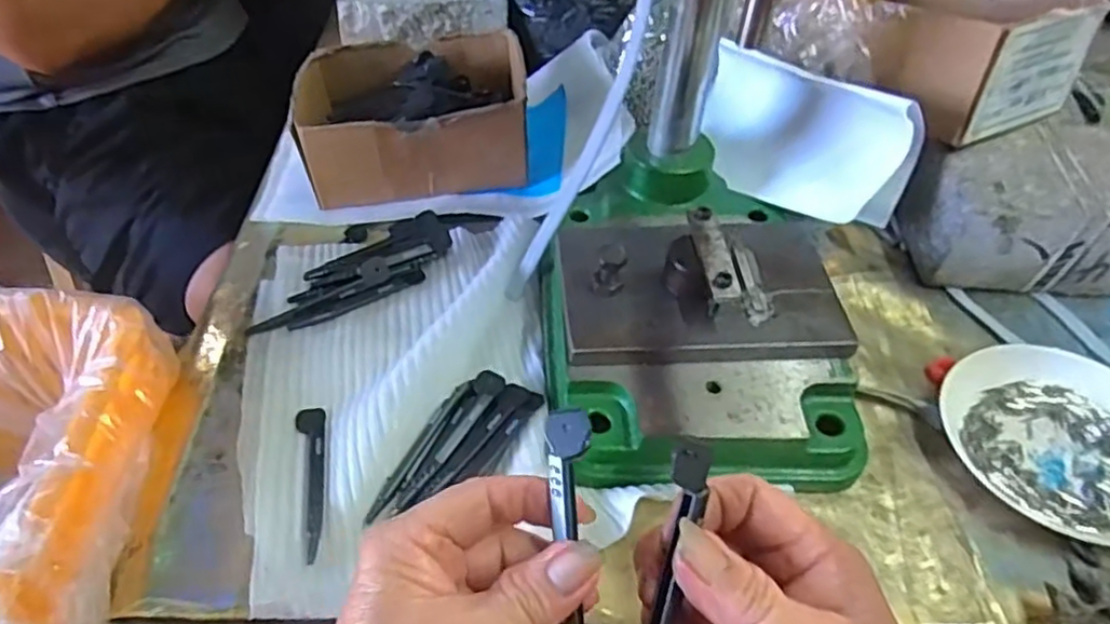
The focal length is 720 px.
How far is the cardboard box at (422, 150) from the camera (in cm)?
53.7
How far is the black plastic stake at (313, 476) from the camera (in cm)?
38.4
